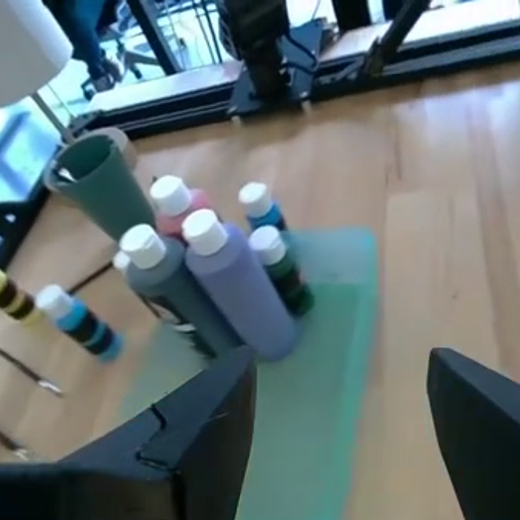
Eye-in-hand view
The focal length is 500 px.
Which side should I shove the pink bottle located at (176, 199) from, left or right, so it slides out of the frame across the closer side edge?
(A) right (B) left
A

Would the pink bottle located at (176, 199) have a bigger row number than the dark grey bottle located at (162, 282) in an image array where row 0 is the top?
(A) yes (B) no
B

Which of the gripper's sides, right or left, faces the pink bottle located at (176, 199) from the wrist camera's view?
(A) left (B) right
A

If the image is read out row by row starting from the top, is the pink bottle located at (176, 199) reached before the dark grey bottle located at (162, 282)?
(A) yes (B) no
A

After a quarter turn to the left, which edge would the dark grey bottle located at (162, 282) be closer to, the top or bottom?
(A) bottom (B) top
A

